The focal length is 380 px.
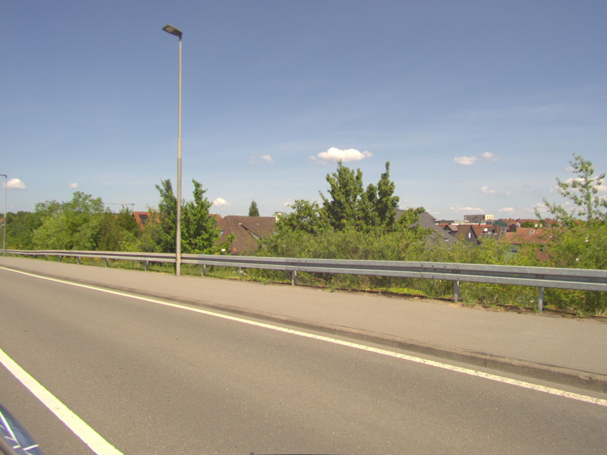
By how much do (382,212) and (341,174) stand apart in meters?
2.16

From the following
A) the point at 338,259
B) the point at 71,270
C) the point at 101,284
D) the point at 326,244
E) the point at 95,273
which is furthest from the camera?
the point at 71,270

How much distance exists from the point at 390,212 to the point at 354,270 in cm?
582

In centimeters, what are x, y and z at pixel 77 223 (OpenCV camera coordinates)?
(-1543, -24, 2576)

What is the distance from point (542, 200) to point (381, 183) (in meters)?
6.57

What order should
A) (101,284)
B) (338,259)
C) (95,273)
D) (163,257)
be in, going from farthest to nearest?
(95,273) → (163,257) → (101,284) → (338,259)

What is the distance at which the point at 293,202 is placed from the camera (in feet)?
50.2

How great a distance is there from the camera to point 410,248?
8.47 meters

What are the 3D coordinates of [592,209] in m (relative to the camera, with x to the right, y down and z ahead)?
(7.59, -0.45, 10.01)

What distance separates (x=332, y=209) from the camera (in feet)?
51.9

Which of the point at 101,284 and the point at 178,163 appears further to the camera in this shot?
the point at 178,163

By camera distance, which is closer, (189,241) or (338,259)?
(338,259)

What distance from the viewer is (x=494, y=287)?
7.52 meters

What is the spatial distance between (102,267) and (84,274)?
329cm

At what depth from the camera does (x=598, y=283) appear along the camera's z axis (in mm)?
5487

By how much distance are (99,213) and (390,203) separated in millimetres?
21970

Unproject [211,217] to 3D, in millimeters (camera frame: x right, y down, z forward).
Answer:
(-4364, -473, 17835)

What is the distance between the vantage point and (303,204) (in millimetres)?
15716

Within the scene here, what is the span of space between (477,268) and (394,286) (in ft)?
6.54

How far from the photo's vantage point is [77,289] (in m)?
10.8

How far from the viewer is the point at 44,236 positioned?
28.3m

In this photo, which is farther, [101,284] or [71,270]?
[71,270]

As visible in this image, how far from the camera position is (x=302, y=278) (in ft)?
32.8
